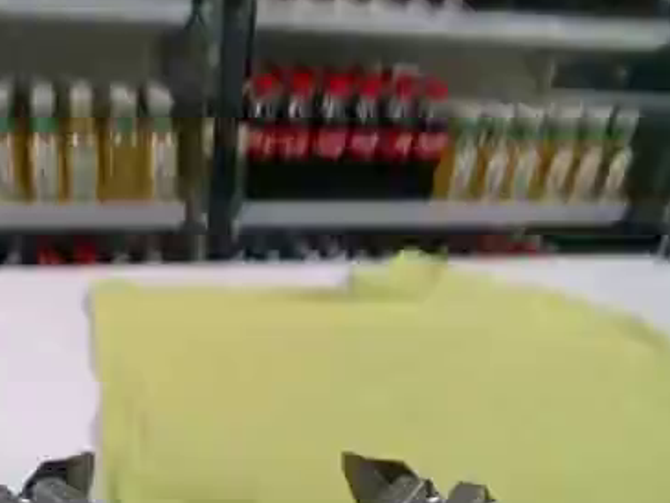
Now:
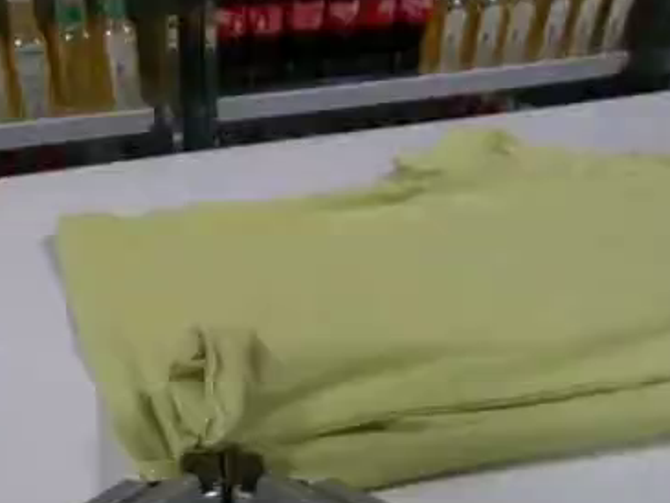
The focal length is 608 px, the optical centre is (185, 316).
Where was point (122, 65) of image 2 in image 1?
[162, 167]
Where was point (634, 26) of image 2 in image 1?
[633, 181]
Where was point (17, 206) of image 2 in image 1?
[51, 298]
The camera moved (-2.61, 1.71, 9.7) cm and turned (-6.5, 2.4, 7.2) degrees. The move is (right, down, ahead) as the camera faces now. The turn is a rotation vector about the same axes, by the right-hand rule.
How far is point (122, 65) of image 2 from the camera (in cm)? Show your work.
Match in image 1: (162, 167)
Lens distortion: small
Corrected for the turn = (162, 167) rotated by (6.5, -2.4, -7.2) degrees = (112, 97)
Shift in y = 97 - 65 = 32 px
Pixels from centre = 97 - 316 = -219 px
Depth = (focal length × move down - pixels from centre × move ahead) / shift = (608 × 1.71 - (-219) × 9.7) / 32 = (1039.68 - (-2124.3)) / 32 = 3163.98 / 32 = 98.9 cm
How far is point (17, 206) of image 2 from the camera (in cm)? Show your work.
Match in image 1: (51, 298)
Lens distortion: small
Corrected for the turn = (51, 298) rotated by (6.5, -2.4, -7.2) degrees = (17, 247)
Shift in y = 247 - 206 = 41 px
Pixels from centre = 247 - 316 = -69 px
Depth = (focal length × move down - pixels from centre × move ahead) / shift = (608 × 1.71 - (-69) × 9.7) / 41 = (1039.68 - (-669.3)) / 41 = 1708.98 / 41 = 41.7 cm
